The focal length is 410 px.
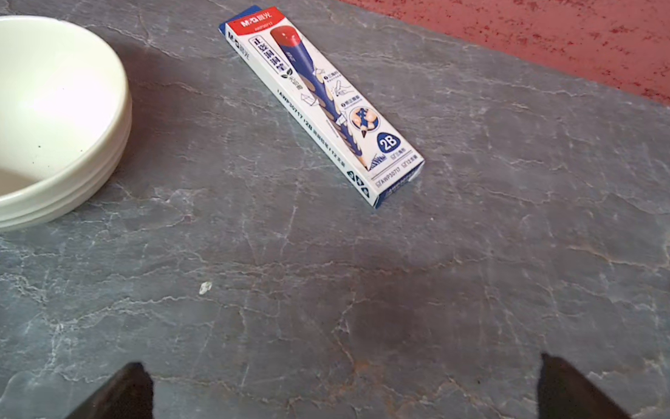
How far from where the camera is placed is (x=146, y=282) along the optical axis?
230 millimetres

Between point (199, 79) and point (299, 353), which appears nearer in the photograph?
point (299, 353)

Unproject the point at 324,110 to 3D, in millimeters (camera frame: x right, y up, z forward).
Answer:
(-7, 67, 287)

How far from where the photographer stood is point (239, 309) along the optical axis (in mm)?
232

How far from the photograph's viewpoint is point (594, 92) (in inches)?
14.88

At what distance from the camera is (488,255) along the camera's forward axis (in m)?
0.276

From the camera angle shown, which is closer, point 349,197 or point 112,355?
point 112,355

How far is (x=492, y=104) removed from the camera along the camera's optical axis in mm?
344

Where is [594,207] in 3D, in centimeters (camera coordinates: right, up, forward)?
(19.8, 0.3, 31.2)

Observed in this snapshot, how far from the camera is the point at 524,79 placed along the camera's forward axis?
1.205ft

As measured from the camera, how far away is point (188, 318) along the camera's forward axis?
226mm

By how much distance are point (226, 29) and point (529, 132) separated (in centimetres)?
26.3

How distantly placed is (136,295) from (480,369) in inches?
7.58

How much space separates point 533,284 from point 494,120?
130 millimetres

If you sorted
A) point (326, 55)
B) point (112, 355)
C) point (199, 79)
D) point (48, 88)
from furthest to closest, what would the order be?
point (326, 55) > point (199, 79) > point (48, 88) > point (112, 355)

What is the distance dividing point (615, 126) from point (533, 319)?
0.209m

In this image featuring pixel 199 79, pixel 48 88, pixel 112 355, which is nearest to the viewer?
pixel 112 355

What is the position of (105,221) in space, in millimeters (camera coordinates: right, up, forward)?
(-133, -5, 241)

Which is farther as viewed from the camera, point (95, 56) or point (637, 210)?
point (637, 210)

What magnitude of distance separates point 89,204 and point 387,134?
0.634 ft

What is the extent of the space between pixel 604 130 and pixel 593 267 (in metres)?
0.136

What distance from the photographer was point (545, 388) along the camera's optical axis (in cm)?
9.7

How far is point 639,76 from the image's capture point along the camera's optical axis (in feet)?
1.298
